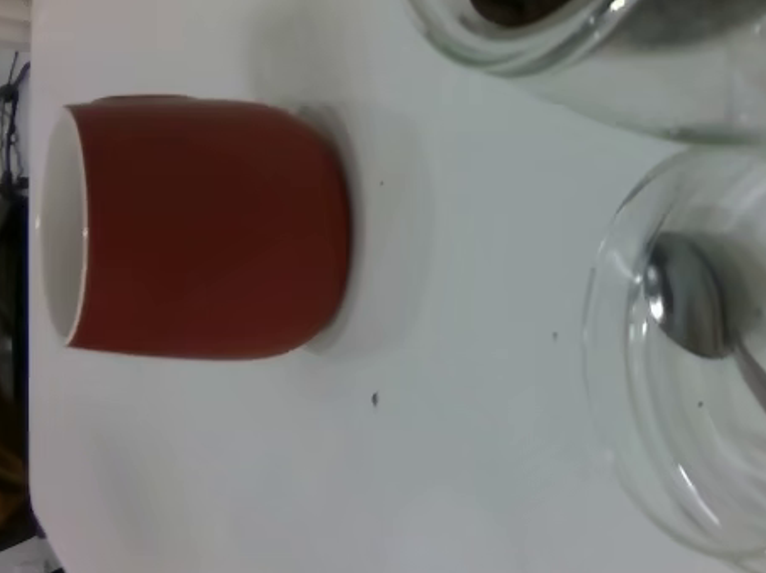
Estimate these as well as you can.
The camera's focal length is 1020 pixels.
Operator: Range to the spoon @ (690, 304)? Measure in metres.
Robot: approximately 0.207 m
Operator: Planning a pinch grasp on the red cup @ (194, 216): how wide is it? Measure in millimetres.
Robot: approximately 114 mm
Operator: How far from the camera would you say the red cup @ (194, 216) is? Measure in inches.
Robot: approximately 12.8 in
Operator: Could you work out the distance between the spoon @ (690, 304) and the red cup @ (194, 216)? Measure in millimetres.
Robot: approximately 181 mm
